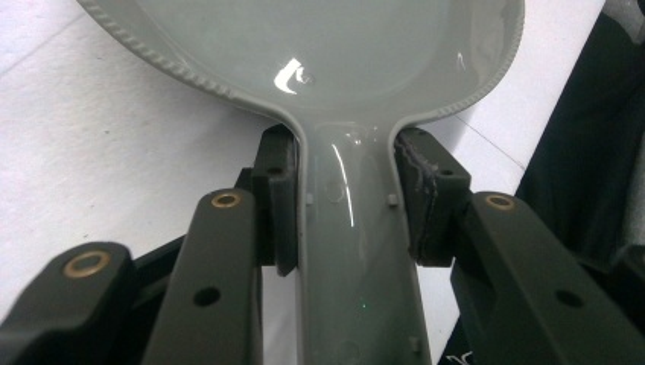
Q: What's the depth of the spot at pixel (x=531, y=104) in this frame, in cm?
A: Somewhere near 17.5 centimeters.
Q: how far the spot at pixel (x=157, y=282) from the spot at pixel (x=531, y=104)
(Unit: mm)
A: My estimate is 192 millimeters.
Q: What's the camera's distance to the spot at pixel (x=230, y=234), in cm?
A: Estimated at 6.7 centimeters.
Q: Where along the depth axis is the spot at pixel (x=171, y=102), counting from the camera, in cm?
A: It's 13.3 centimeters away.
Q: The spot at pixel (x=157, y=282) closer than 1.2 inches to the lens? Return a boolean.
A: false
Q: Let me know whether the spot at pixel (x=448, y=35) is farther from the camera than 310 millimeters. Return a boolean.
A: false
